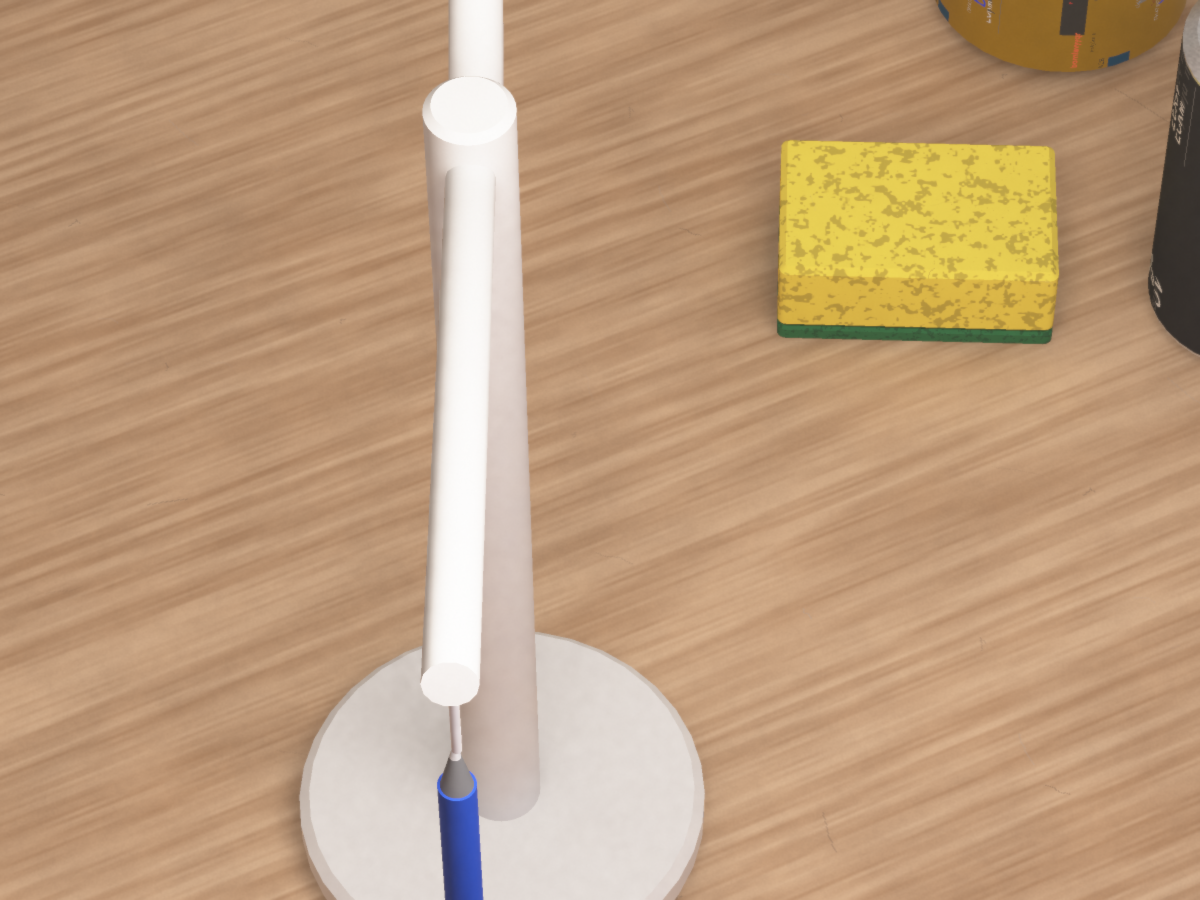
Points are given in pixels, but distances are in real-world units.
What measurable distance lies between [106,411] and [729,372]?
0.197m

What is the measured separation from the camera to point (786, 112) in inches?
56.59

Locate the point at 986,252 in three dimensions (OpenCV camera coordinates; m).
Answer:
(0.121, -0.062, 1.354)

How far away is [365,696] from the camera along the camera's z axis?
4.186ft

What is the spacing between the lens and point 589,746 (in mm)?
1264

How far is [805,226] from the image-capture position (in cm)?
136.1

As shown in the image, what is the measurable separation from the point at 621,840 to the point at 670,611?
0.094m

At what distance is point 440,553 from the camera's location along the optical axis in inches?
35.87

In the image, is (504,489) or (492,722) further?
(492,722)

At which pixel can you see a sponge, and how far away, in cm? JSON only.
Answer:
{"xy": [917, 242], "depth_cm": 135.7}

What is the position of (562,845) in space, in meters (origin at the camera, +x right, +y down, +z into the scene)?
(-0.011, 0.114, 1.243)

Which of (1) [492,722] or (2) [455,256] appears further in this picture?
(1) [492,722]

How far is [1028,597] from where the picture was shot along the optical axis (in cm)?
131.3

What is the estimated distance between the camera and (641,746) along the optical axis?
4.147 ft

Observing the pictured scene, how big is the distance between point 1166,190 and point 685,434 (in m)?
0.168

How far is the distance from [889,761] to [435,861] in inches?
5.52

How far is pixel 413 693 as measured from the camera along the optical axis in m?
1.276

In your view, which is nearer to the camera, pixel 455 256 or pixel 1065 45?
pixel 455 256
